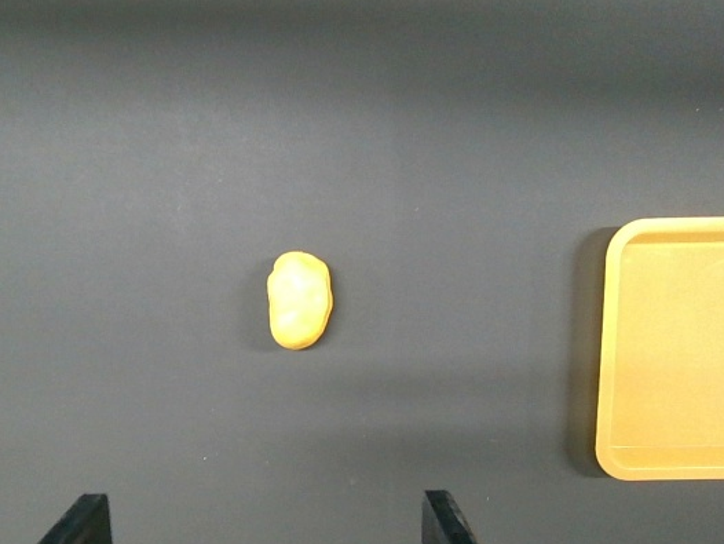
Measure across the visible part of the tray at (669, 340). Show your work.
Actual span ≈ 26.2 cm
Edge pixels: (666, 219), (666, 478)
Span in the image = 478 − 219 = 259 px
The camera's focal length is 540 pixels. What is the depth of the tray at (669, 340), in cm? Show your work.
Distance = focal length × actual span / span in the image = 540 × 26.2 / 259 = 54.6 cm
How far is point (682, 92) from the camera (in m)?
0.516
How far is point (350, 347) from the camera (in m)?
0.551
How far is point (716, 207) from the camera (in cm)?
52.9
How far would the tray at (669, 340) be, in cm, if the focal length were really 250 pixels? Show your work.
Distance = focal length × actual span / span in the image = 250 × 26.2 / 259 = 25.3 cm
